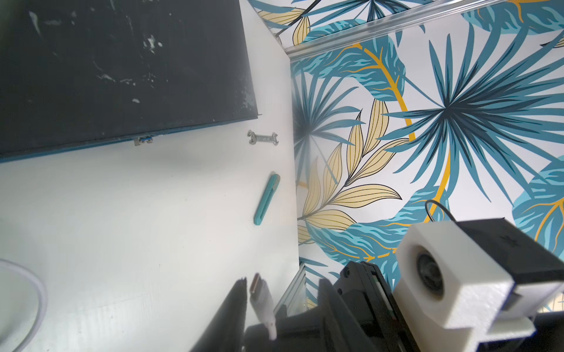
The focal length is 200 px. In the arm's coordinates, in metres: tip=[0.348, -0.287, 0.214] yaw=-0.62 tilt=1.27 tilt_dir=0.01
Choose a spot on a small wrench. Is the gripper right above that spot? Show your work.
Small wrench: pixel (255, 137)
Going straight down, the gripper lands at: (281, 286)
Gap right in the picture ≈ 0.295 m, ignoring height (the point only appears left of the landing spot because of the viewpoint)
Gap up in the picture ≈ 0.179 m
Picture right, in the arm's axes = (cos(yaw), sin(yaw)) = (cos(-0.62), sin(-0.62)) = (0.814, -0.581)
Picture up, in the arm's axes = (-sin(yaw), cos(yaw)) = (0.581, 0.814)
Move = gap right · picture right + gap up · picture up = 0.295 · (0.814, -0.581) + 0.179 · (0.581, 0.814) = (0.344, -0.026) m
New position = tip + move = (0.348, -0.287) + (0.344, -0.026) = (0.692, -0.313) m
Distance to move = √(0.344² + (-0.026)²) = 0.345 m
Lined up (within 0.02 m)? 0.345 ≥ 0.02, so no
